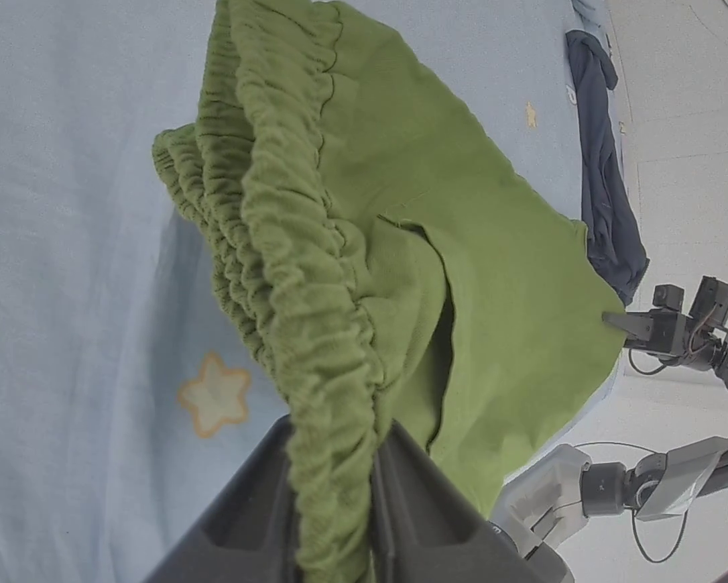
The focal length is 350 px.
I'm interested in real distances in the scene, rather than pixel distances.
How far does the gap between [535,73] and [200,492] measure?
535mm

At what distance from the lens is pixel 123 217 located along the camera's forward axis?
110 millimetres

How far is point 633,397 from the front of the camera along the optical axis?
81.3 cm

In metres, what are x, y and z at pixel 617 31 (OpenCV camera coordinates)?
(0.910, -0.850, 0.839)

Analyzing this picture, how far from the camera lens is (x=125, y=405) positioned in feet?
0.381

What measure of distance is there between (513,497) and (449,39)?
0.498 metres

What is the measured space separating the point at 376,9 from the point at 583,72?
1.743 feet

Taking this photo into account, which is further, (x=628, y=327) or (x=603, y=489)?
(x=603, y=489)

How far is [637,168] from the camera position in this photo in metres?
0.839

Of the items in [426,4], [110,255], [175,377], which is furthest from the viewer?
[426,4]

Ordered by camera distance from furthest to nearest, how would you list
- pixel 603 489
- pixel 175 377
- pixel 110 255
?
1. pixel 603 489
2. pixel 175 377
3. pixel 110 255

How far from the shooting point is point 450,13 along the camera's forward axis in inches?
9.50

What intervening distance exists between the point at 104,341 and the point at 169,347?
2.6cm

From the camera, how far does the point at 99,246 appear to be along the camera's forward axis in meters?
0.105

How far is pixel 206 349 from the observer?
139 mm

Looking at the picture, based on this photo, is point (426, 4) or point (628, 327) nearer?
point (426, 4)

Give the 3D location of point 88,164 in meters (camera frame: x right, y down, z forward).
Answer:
(-0.100, -0.043, 0.098)

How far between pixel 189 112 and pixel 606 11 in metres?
1.078

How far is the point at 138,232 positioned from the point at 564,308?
0.357 meters

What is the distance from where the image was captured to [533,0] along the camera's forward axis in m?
0.398

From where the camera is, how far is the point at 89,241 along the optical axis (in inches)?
4.04

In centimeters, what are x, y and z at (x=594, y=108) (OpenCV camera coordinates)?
(40.7, -29.9, 48.7)

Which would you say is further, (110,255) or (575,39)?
(575,39)
